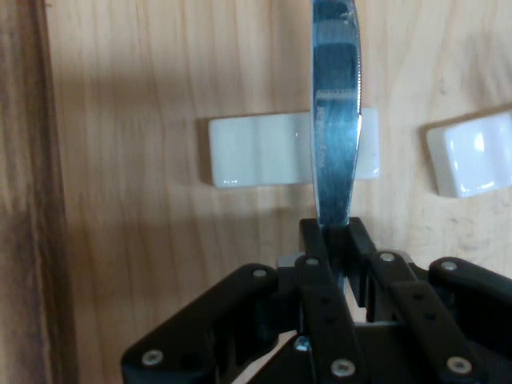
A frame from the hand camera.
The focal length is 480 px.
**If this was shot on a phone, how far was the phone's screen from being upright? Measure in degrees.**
About 85°

